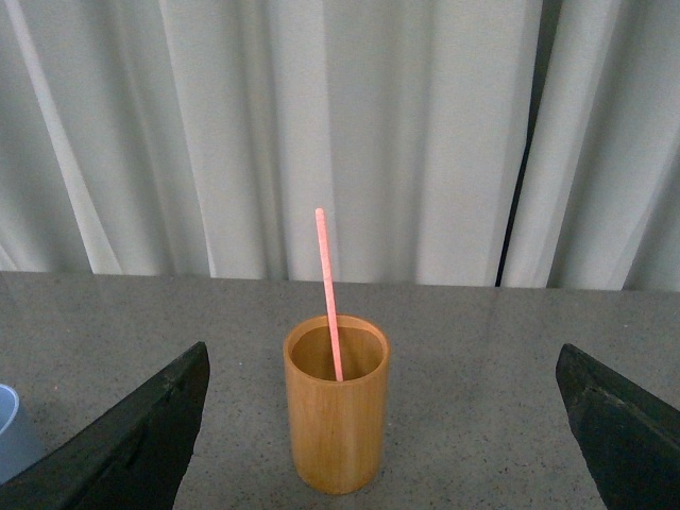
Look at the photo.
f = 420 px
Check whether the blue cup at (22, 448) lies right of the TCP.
No.
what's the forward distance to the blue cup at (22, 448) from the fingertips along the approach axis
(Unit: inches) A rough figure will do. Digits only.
5
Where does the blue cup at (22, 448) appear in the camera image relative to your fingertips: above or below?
Below.
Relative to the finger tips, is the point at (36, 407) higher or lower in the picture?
Lower.
